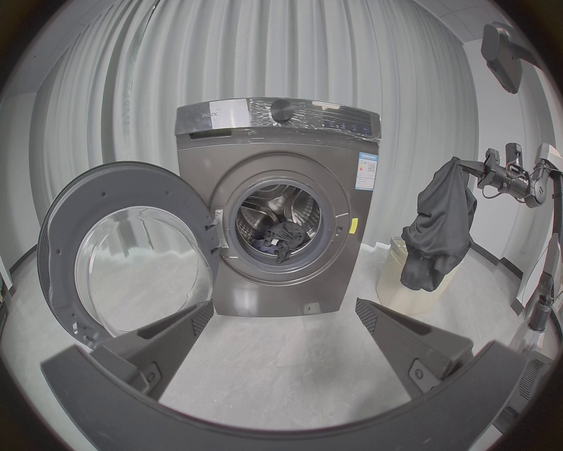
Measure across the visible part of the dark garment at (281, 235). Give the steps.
True span ≈ 13.0 cm
Edge pixels: (274, 226), (294, 249)
Span in pixels = √((294 - 274)² + (249 - 226)²) = 30 px
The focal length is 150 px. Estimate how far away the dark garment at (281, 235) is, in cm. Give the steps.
Depth = focal length · true span / span in pixels = 150 · 13.0 / 30 = 65.0 cm
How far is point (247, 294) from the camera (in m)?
0.58
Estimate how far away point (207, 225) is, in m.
0.40
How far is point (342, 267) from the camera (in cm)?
55.2
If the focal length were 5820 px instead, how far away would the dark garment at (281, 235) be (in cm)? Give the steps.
Depth = focal length · true span / span in pixels = 5820 · 13.0 / 30 = 2522.0 cm
